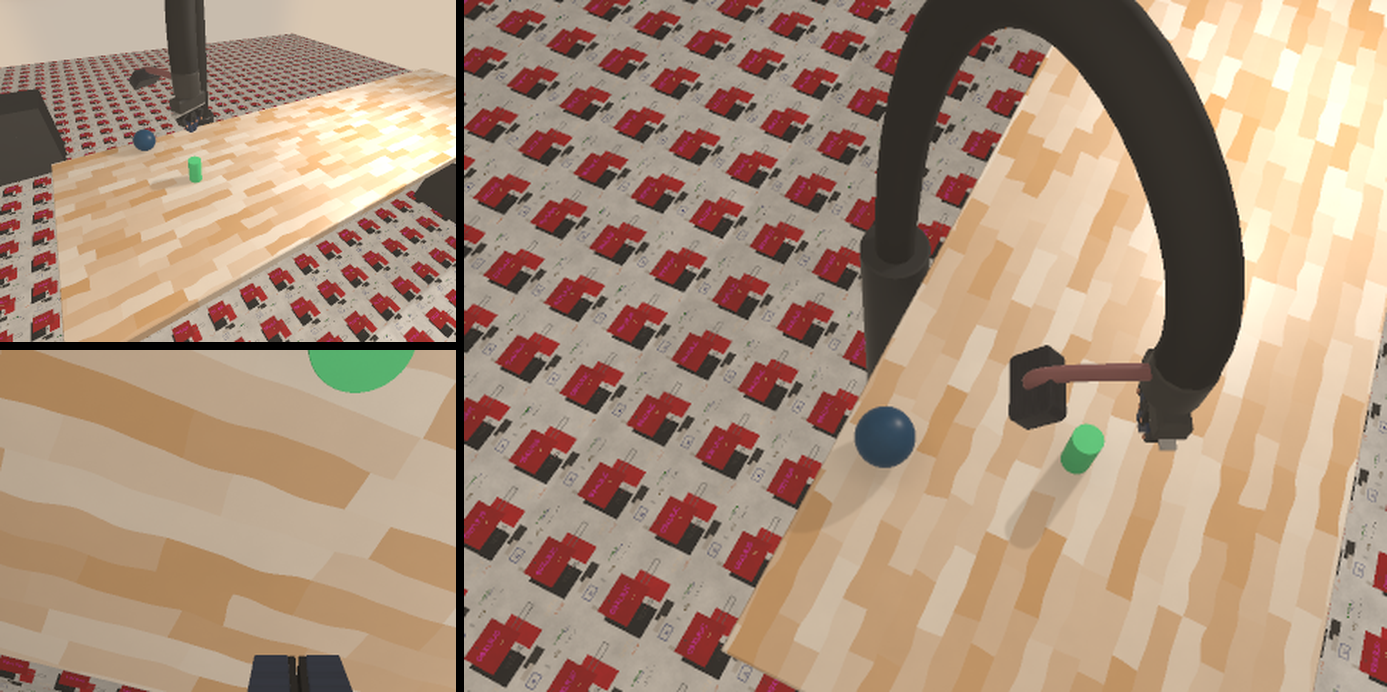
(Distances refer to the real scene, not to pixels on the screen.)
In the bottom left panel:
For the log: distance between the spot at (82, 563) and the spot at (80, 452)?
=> My estimate is 7.5 cm.
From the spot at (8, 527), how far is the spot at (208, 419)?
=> I get 12.9 cm.
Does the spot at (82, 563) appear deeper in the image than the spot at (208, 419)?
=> yes
